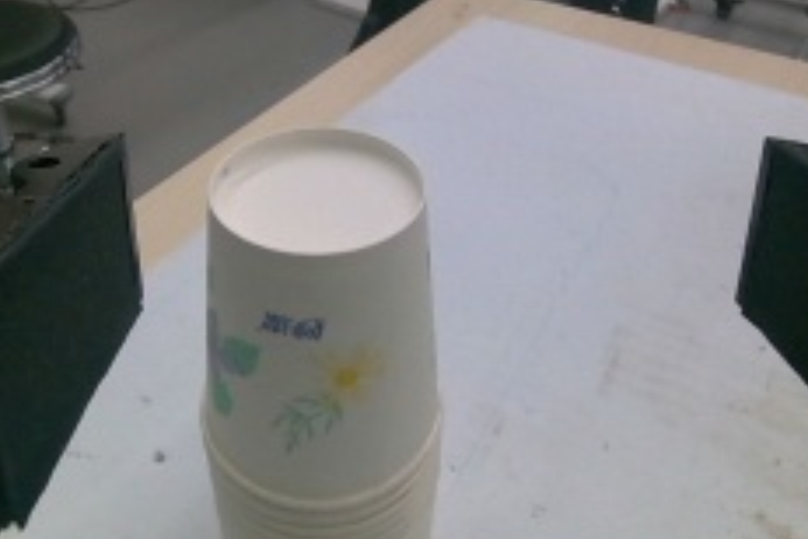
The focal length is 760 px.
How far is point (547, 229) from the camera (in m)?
0.463
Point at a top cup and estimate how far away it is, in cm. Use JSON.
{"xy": [323, 348], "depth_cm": 17.4}
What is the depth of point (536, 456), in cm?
33.1
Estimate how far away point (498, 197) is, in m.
0.487
